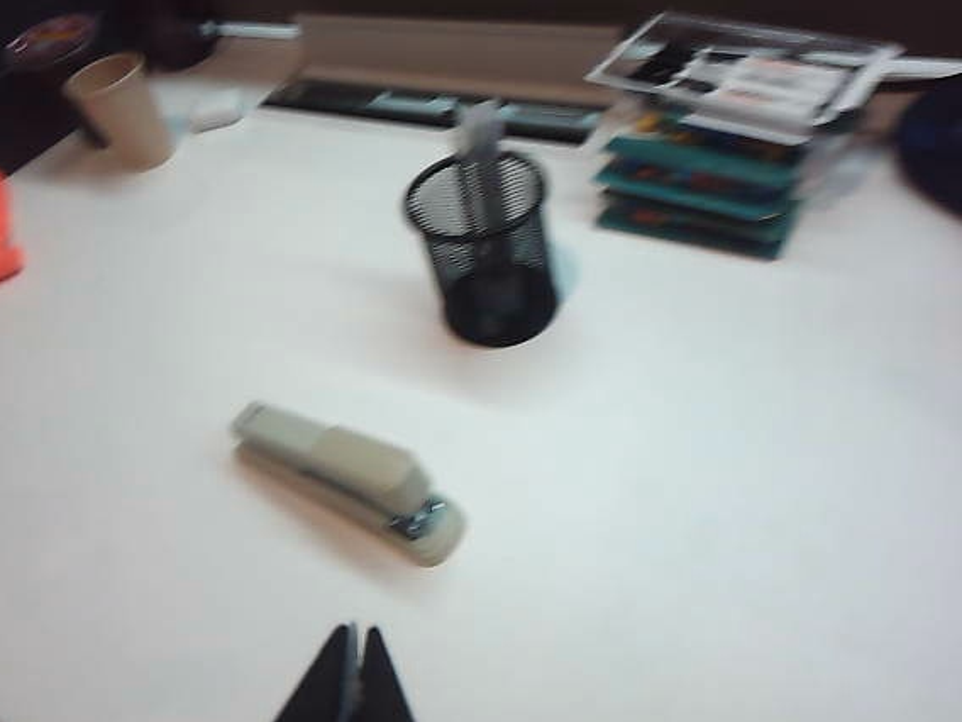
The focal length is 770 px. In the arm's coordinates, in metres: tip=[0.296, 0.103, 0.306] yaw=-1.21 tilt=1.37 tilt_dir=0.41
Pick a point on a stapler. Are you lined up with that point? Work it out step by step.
Stapler: pixel (349, 472)
Going straight down, the gripper lands: below the picture
Offset right in the picture ≈ -0.087 m
Offset up in the picture ≈ 0.204 m
Picture right, in the arm's axes = (cos(yaw), sin(yaw)) = (cos(-1.21), sin(-1.21)) = (0.353, -0.936)
Picture up, in the arm's axes = (-sin(yaw), cos(yaw)) = (0.936, 0.353)
Move = offset right × picture right + offset up × picture up = -0.087 × (0.353, -0.936) + 0.204 × (0.936, 0.353) = (0.160, 0.153) m
Target = tip + move = (0.296, 0.103) + (0.160, 0.153) = (0.456, 0.256) m
Distance to move = √(0.160² + 0.153²) = 0.221 m
Lined up (within 0.02 m)? 0.221 ≥ 0.02, so no
